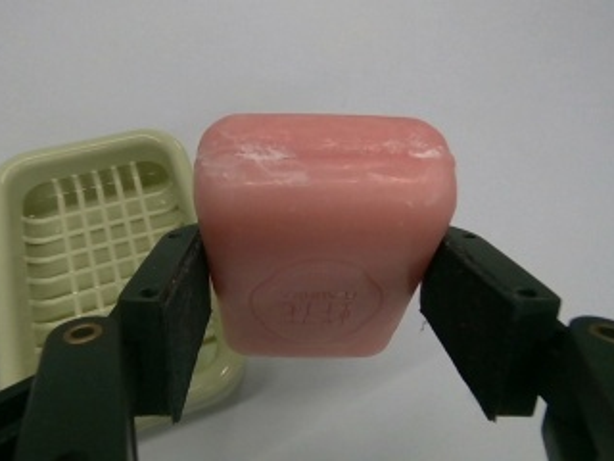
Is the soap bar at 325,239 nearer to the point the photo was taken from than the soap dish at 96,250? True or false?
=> True.
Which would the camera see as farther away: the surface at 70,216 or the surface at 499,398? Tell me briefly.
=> Probably the surface at 70,216.
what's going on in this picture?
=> a black gripper is holding up a pink bar of soap, with a pale green-yellow slotted dish sitting on a white surface behind it.
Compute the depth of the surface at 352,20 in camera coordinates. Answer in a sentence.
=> I'd estimate 29.8 cm.
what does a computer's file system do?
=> it organizes how files are stored, named and found on a drive.
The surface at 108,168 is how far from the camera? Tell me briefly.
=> About 18.6 cm.
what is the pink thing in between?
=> the pink bar is between the two black gripper fingers.
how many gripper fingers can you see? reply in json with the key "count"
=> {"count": 2}
